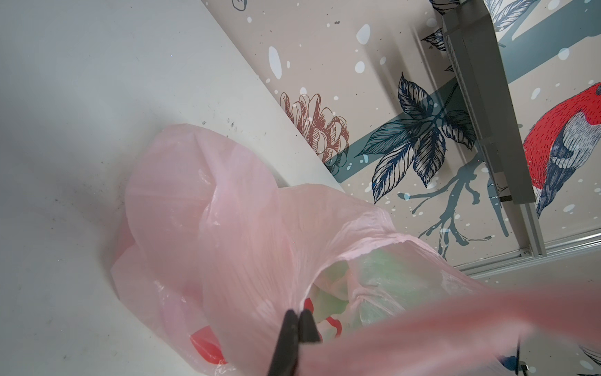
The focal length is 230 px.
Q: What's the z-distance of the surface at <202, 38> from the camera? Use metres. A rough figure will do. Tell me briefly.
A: From the viewpoint of this photo, the surface at <202, 38> is 0.43 m away.
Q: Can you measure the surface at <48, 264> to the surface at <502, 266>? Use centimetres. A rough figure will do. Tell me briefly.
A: From the surface at <48, 264> to the surface at <502, 266> it is 112 cm.
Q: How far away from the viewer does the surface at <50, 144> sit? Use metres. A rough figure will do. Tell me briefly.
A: The surface at <50, 144> appears at a camera distance of 0.18 m.
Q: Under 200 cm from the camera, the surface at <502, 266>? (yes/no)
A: yes
